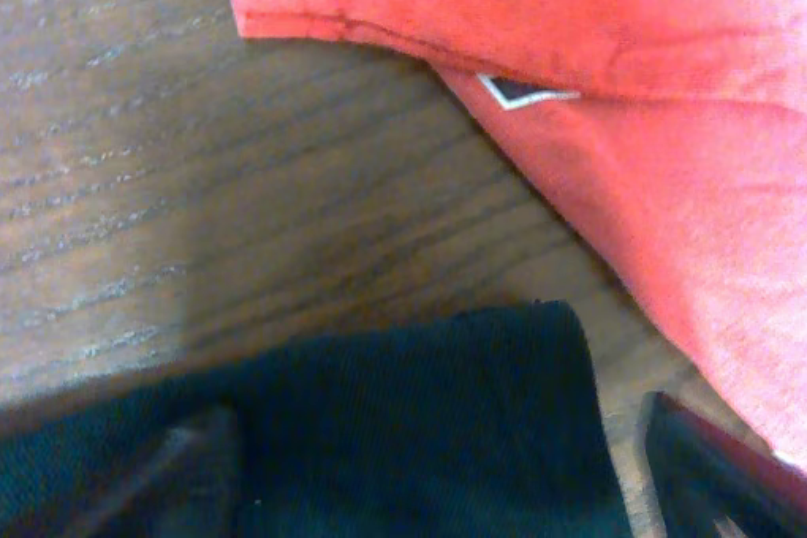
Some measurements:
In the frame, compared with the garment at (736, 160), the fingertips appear lower.
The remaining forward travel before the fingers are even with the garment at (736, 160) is 2.9 centimeters.
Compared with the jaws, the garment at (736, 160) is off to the right.
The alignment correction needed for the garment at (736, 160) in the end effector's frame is 6.1 centimeters to the right and 4.5 centimeters up.
